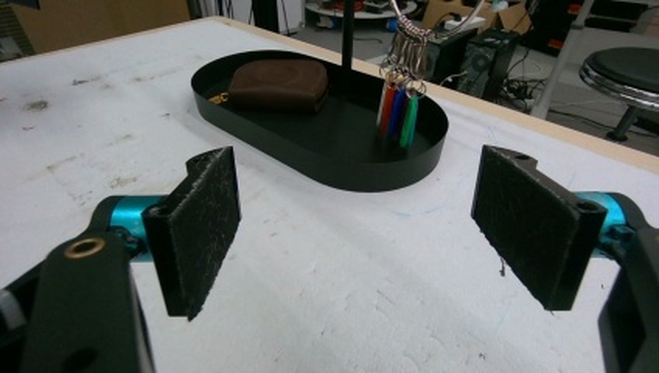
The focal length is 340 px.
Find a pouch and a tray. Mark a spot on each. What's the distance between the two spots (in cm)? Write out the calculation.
Pouch: pixel (275, 84), depth ~ 36.7 cm
Tray: pixel (328, 143), depth ~ 32.8 cm
Gap in the image plane ~ 9.0 cm
Depth gap = 36.7 - 32.8 = 3.9 cm
Total distance = sqrt(gap in the image plane**2 + depth gap**2) = sqrt(9.0**2 + 3.9**2) = 9.8 cm
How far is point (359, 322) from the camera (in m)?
0.19
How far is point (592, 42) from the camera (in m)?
1.41
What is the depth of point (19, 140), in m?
0.33
